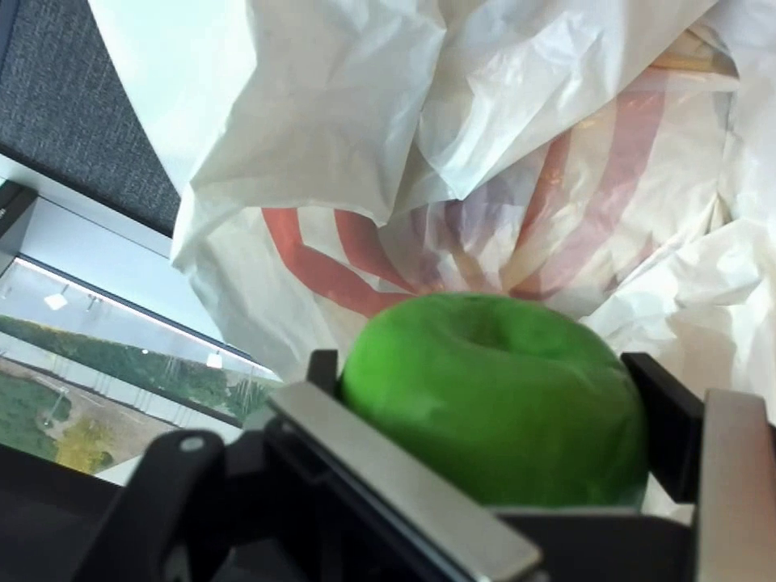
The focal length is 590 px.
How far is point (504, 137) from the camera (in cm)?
26.9
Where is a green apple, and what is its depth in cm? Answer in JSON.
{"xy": [491, 385], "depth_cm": 11.6}
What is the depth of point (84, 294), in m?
1.331
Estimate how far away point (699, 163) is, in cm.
31.3
